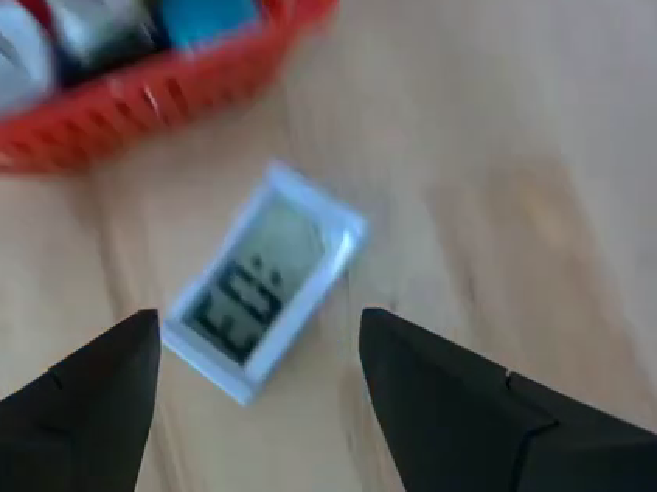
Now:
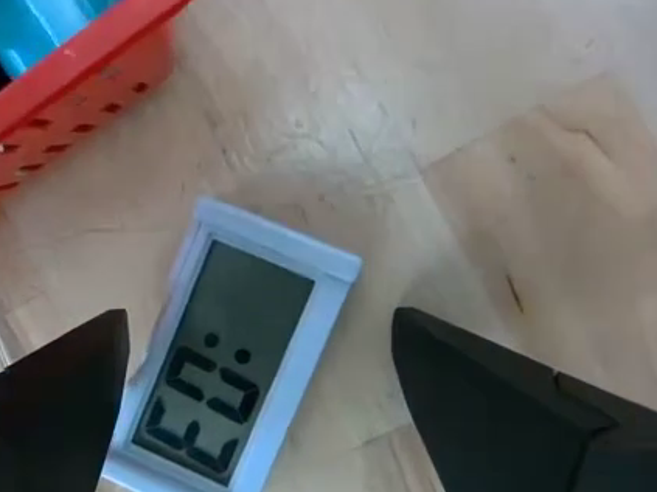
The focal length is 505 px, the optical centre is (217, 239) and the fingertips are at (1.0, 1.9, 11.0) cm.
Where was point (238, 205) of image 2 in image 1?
[296, 178]
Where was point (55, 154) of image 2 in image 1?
[180, 118]
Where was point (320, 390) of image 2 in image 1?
[318, 323]
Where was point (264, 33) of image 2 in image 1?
[336, 78]
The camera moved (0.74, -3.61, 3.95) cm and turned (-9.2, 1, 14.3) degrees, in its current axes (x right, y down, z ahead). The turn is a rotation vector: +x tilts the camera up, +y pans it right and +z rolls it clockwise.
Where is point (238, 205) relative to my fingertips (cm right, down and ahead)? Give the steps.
In image 1: (296, 178)
Lens distortion: small
Corrected for the turn = (296, 178) rotated by (9.2, -1, -14.3) degrees = (261, 77)
Shift in y = 77 - 205 = -128 px
Pixels from centre = 77 - 239 = -162 px
Depth = (focal length * move down - pixels from centre * move ahead) / shift = (505 * (-3.61) - (-162) * 3.95) / (-128) = (-1823.05 - (-639.9)) / (-128) = -1183.15 / (-128) = 9.2 cm
Right of the camera = (x - centre x) * depth / focal length = (238 - 217) * 9.2 / 505 = 0.4 cm
Down from the camera = (y - centre y) * depth / focal length = (205 - 239) * 9.2 / 505 = -0.6 cm
From the fingertips = (right, down, depth) - fingertips = (0.4, -0.6, 9.2) - (1.0, 1.9, 11.0) = (-0.6, -2.5, -1.8) cm
Between the fingers? no
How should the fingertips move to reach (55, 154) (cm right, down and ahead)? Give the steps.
In image 1: (180, 118)
Lens distortion: small
Corrected for the turn = (180, 118) rotated by (9.2, -1, -14.3) degrees = (128, 44)
Shift in y = 44 - 154 = -110 px
Pixels from centre = 44 - 239 = -195 px
Depth = (focal length * move down - pixels from centre * move ahead) / shift = (505 * (-3.61) - (-195) * 3.95) / (-110) = (-1823.05 - (-770.25)) / (-110) = -1052.8 / (-110) = 9.6 cm
Right of the camera = (x - centre x) * depth / focal length = (55 - 217) * 9.6 / 505 = -3.1 cm
Down from the camera = (y - centre y) * depth / focal length = (154 - 239) * 9.6 / 505 = -1.6 cm
From the fingertips = (right, down, depth) - fingertips = (-3.1, -1.6, 9.6) - (1.0, 1.9, 11.0) = (-4.1, -3.5, -1.4) cm
Between the fingers? no
